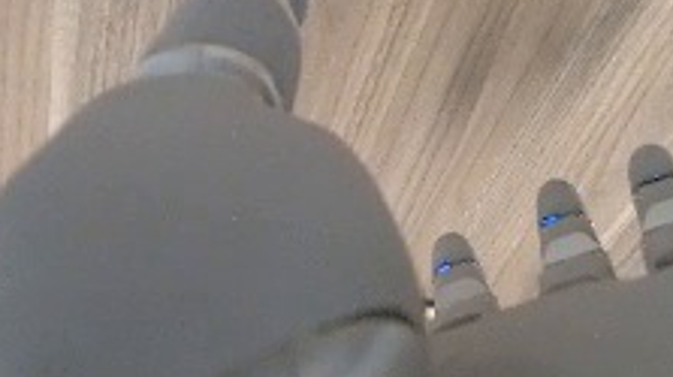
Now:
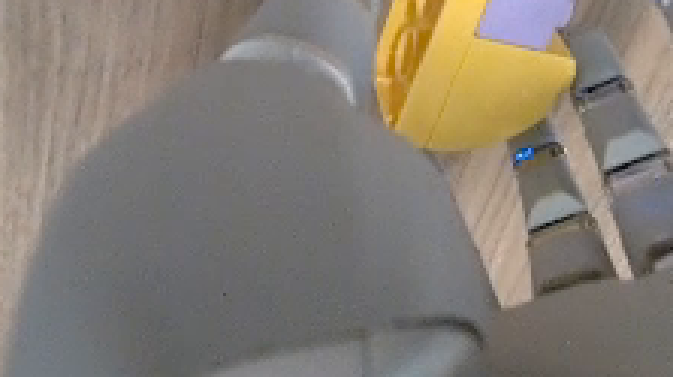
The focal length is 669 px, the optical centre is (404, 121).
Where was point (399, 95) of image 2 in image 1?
out of view
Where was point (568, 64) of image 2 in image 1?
out of view
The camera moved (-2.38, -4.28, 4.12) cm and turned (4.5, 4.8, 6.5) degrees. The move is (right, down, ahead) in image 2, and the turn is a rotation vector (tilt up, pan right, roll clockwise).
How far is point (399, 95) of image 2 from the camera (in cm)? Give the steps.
Match in image 1: out of view, so can't triangulate
Depth by eye ≈ 16.8 cm
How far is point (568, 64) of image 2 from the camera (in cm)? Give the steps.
Match in image 1: out of view, so can't triangulate
Depth by eye ≈ 16.4 cm
